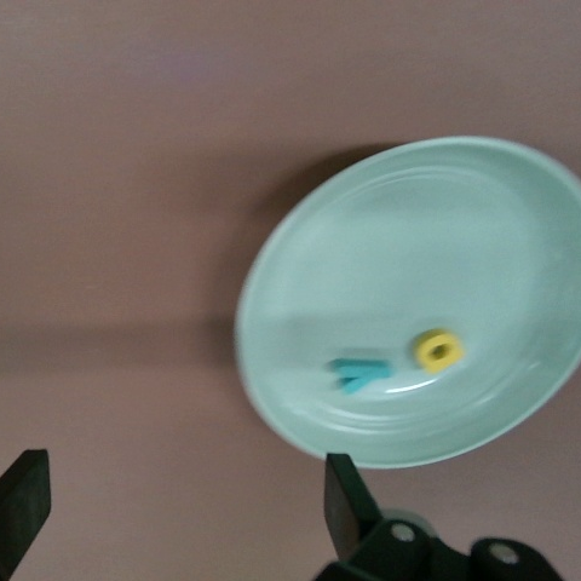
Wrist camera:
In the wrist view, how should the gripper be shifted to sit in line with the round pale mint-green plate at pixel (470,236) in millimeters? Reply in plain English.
To line the gripper up with the round pale mint-green plate at pixel (470,236), it should move 145 millimetres right and 79 millimetres up.
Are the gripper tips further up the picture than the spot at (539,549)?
Yes.
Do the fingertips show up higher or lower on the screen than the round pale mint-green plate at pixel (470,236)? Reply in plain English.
The fingertips are lower in the shot.
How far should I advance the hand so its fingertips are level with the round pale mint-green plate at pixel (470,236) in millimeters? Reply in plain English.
For the fingertips to be even with the round pale mint-green plate at pixel (470,236), the arm must advance 94 millimetres.
